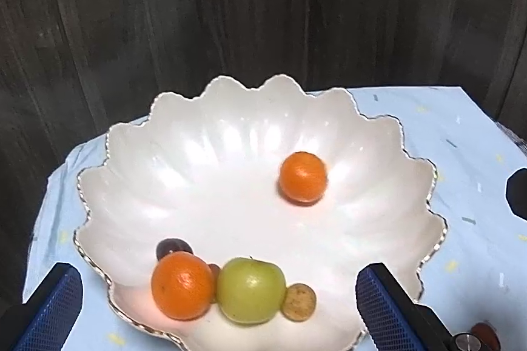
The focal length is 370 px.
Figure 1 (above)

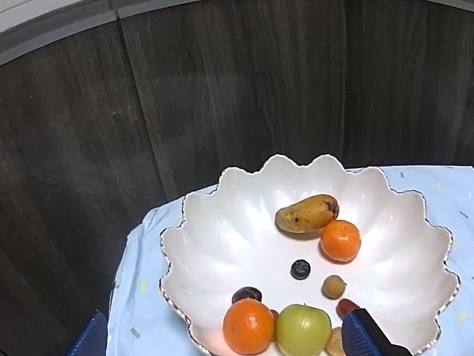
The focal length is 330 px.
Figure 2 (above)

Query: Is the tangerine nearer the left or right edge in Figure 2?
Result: Right.
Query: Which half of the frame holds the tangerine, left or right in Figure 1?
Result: Left.
